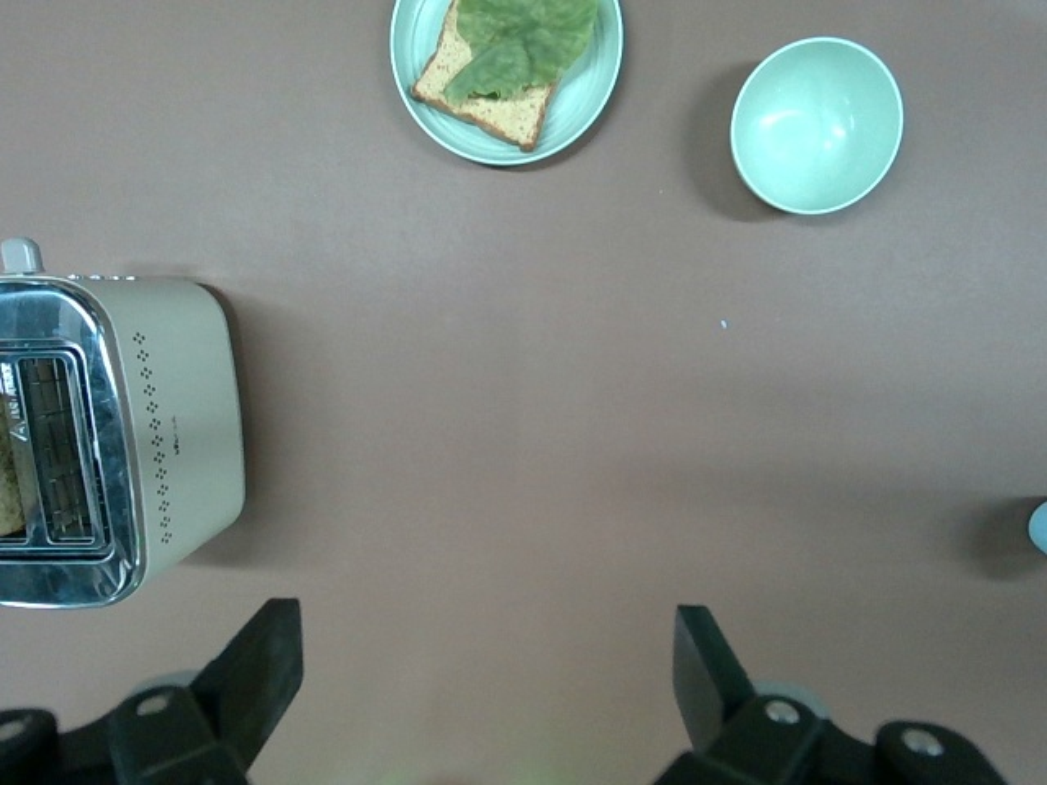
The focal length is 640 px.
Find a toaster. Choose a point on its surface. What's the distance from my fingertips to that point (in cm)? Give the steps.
Where the fingertips would meet: pixel (488, 639), depth ~ 16.4 cm
Toaster: pixel (121, 440), depth ~ 44.9 cm
Forward = object depth - fingertip depth = 44.9 - 16.4 = 28.5 cm
Right of the fingertips ~ -28.0 cm
Down from the fingertips ~ -3.3 cm
Distance = sqrt(forward**2 + right**2 + down**2) = sqrt(28.5**2 + (-28.0)**2 + (-3.3)**2) = 40.1 cm
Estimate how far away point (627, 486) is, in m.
0.61
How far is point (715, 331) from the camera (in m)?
0.58
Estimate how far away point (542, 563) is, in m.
0.63
